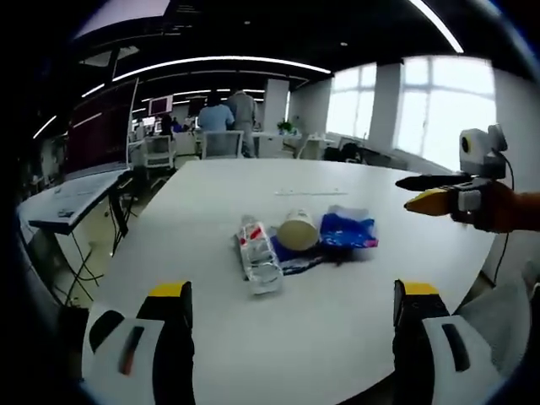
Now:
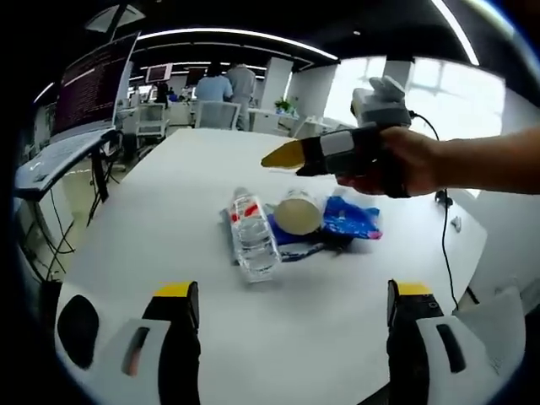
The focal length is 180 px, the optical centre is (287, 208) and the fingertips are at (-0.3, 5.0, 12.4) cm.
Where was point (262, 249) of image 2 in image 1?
[267, 265]
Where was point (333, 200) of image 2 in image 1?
[329, 217]
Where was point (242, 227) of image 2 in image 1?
[249, 248]
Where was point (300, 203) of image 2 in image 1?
[298, 224]
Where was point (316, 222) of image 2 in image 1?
[314, 238]
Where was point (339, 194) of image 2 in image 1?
[334, 211]
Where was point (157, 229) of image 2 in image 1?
[176, 254]
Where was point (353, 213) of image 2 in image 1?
[349, 226]
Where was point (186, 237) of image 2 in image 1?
[203, 260]
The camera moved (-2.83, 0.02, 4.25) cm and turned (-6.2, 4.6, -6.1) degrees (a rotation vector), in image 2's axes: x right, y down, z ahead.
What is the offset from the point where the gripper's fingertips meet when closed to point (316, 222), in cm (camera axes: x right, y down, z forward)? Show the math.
Same point in image 1: (314, 238)
Lens distortion: small
With the camera's turn undone = (314, 238) rotated by (6.2, -4.6, 6.1) degrees = (297, 220)
Shift in x = 297 - 316 = -19 px
Pixels from centre = 297 - 287 = 10 px
Depth = (focal length * move right - pixels from centre * move ahead) / shift = (180 * (-2.83) - 10 * 4.25) / (-19) = (-509.4 - 42.5) / (-19) = -551.9 / (-19) = 29.0 cm
Right of the camera = (x - centre x) * depth / focal length = (316 - 287) * 29.0 / 180 = 4.7 cm
Down from the camera = (y - centre y) * depth / focal length = (222 - 208) * 29.0 / 180 = 2.3 cm
Offset = (right, down, depth) - fingertips = (4.7, 2.3, 29.0) - (-0.3, 5.0, 12.4) = (5.0, -2.7, 16.6) cm
Would the fingertips close on that exact spot? no
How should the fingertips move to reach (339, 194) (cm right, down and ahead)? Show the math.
Same point in image 1: (334, 211)
Lens distortion: small
With the camera's turn undone = (334, 211) rotated by (6.2, -4.6, 6.1) degrees = (319, 196)
Shift in x = 319 - 339 = -20 px
Pixels from centre = 319 - 287 = 32 px
Depth = (focal length * move right - pixels from centre * move ahead) / shift = (180 * (-2.83) - 32 * 4.25) / (-20) = (-509.4 - 136) / (-20) = -645.4 / (-20) = 32.3 cm
Right of the camera ≈ 9.6 cm
Down from the camera ≈ -2.7 cm
Offset = (right, down, depth) - fingertips = (9.6, -2.7, 32.3) - (-0.3, 5.0, 12.4) = (9.9, -7.7, 19.9) cm
Would the fingertips close on that exact spot? no
